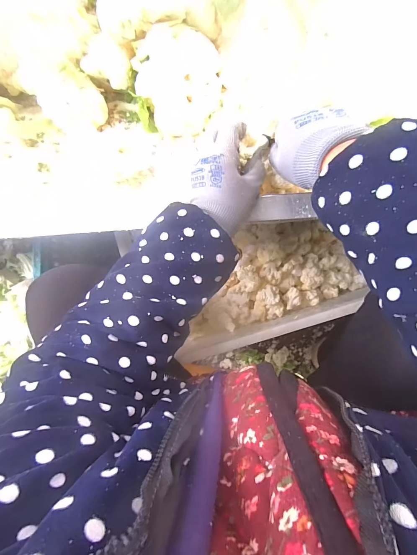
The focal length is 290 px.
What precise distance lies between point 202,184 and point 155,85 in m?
0.191

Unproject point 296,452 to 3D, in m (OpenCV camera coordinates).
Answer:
(0.048, 0.095, 0.158)

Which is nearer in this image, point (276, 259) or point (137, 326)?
point (137, 326)

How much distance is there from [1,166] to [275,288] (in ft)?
1.684

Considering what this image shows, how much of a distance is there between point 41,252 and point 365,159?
20.93 inches

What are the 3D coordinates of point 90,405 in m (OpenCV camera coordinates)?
(-0.088, 0.096, 0.218)

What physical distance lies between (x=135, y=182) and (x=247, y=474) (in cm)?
39.0

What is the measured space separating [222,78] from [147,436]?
41.8cm

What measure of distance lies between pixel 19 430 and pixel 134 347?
0.327 ft

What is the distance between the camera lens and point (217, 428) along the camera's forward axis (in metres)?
0.202

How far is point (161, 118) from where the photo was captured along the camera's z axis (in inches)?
15.99

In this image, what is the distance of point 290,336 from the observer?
753mm

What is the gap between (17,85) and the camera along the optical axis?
1.395ft

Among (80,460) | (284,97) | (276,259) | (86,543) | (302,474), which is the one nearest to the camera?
(86,543)

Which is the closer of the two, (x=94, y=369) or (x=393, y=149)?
(x=393, y=149)

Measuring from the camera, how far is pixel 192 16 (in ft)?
1.203

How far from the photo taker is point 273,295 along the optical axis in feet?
1.907

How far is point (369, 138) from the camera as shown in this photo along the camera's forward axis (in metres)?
0.202

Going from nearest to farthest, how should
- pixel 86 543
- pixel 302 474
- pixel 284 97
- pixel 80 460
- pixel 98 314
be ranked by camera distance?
pixel 86 543
pixel 302 474
pixel 80 460
pixel 98 314
pixel 284 97

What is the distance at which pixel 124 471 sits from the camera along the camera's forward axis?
16.0 cm

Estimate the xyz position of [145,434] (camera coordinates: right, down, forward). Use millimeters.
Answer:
(-43, 107, 199)

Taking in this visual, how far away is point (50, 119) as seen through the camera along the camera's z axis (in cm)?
43.5

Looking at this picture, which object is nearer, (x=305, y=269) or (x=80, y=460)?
(x=80, y=460)
